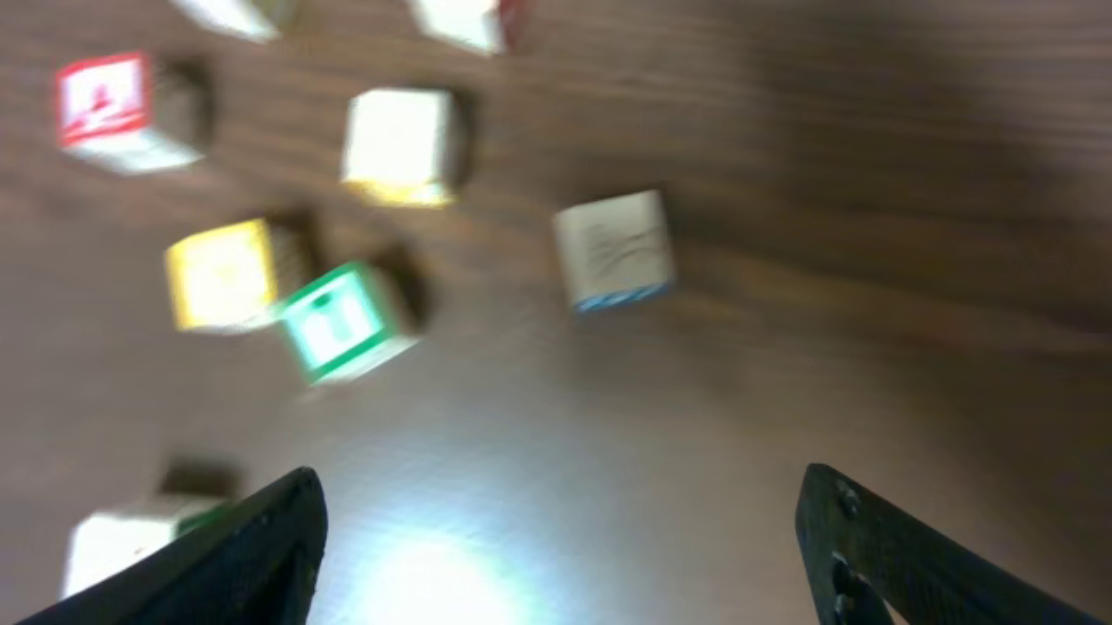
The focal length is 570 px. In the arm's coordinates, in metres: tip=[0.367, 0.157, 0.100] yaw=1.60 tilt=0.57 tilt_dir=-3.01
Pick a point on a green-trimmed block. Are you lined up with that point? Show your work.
Green-trimmed block: pixel (344, 318)
Going straight down, the gripper lands at: (571, 450)
Gap right in the image ≈ -0.073 m
Gap up in the image ≈ 0.043 m
Image right, in the arm's axes = (cos(yaw), sin(yaw)) = (cos(1.60), sin(1.60)) = (-0.029, 1.000)
Image up, in the arm's axes = (-sin(yaw), cos(yaw)) = (-1.000, -0.029)
Move = gap right * image right + gap up * image up = -0.073 * (-0.029, 1.000) + 0.043 * (-1.000, -0.029) = (-0.041, -0.074) m
New position = tip + move = (0.367, 0.157) + (-0.041, -0.074) = (0.326, 0.083) m
Distance to move = sqrt((-0.041)^2 + (-0.074)^2) = 0.085 m
Lined up (within 0.02 m)? 0.085 >= 0.02, so no
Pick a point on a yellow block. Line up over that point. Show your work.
Yellow block: pixel (221, 276)
Going straight down, the gripper lands at: (571, 450)
Gap right in the image ≈ -0.115 m
Gap up in the image ≈ 0.057 m
Image right, in the arm's axes = (cos(yaw), sin(yaw)) = (cos(1.60), sin(1.60)) = (-0.029, 1.000)
Image up, in the arm's axes = (-sin(yaw), cos(yaw)) = (-1.000, -0.029)
Move = gap right * image right + gap up * image up = -0.115 * (-0.029, 1.000) + 0.057 * (-1.000, -0.029) = (-0.054, -0.117) m
New position = tip + move = (0.367, 0.157) + (-0.054, -0.117) = (0.313, 0.040) m
Distance to move = sqrt((-0.054)^2 + (-0.117)^2) = 0.129 m
Lined up before moving (within 0.02 m)? 0.129 >= 0.02, so no
